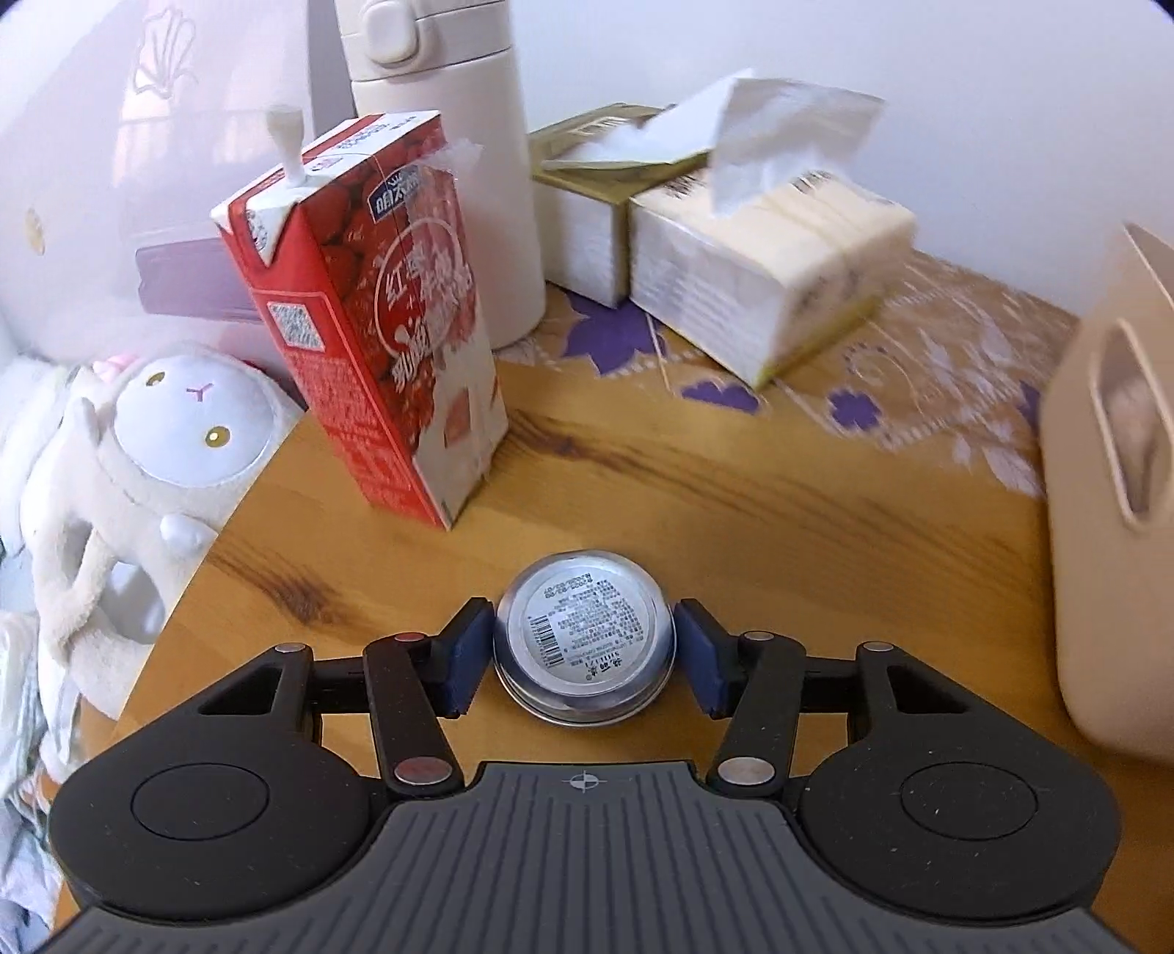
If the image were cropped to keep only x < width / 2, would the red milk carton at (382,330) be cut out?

No

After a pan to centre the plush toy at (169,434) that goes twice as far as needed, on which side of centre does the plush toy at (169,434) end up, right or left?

Right

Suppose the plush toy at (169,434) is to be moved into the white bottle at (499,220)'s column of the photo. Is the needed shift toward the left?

No

